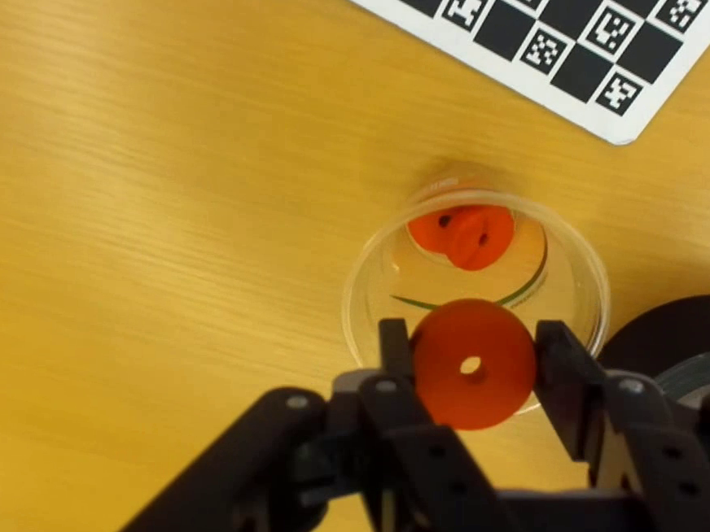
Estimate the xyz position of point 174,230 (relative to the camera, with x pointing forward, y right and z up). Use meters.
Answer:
(0.333, -0.100, 0.019)

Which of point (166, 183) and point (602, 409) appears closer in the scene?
point (602, 409)

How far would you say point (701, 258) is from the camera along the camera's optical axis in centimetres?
30.7

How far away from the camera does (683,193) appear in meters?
0.293

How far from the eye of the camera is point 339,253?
328mm

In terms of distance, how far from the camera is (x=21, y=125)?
0.315 meters

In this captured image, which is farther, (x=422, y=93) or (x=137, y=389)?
(x=137, y=389)

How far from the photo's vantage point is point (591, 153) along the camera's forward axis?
0.948 feet

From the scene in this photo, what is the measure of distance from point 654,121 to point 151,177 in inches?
9.95

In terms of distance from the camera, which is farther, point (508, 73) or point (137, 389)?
point (137, 389)

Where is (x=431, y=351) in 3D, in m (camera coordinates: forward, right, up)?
(0.163, 0.021, -0.023)

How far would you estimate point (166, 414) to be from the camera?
39.5 cm

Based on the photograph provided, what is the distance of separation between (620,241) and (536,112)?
0.082 m

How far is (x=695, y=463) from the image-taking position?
0.093 m

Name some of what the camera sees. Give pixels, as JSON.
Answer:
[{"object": "thick black ring", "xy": [705, 326]}]

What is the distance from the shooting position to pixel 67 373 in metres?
0.388

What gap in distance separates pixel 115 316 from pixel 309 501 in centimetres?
28.2

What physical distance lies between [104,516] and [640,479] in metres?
0.453
